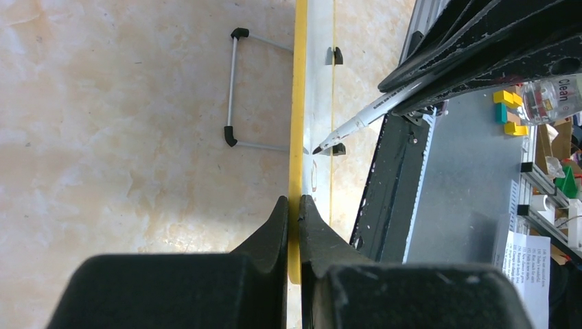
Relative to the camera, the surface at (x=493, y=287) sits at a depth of 1.3 in.
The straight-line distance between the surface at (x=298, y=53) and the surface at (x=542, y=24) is 4.2 in.
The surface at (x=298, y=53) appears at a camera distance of 6.0 in.
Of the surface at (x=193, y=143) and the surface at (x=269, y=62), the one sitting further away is the surface at (x=269, y=62).
